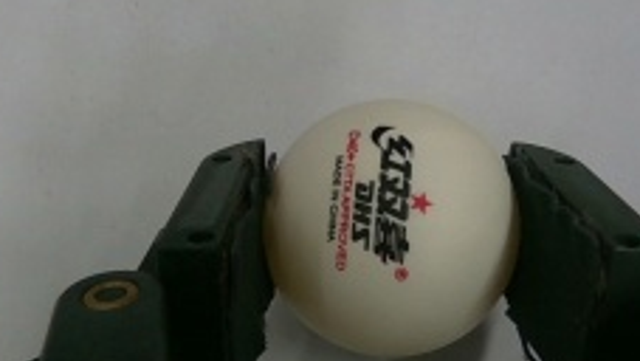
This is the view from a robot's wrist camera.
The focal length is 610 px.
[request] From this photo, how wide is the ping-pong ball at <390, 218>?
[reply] 3.2 centimeters
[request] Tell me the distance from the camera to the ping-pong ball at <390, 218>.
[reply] 6.9 centimeters
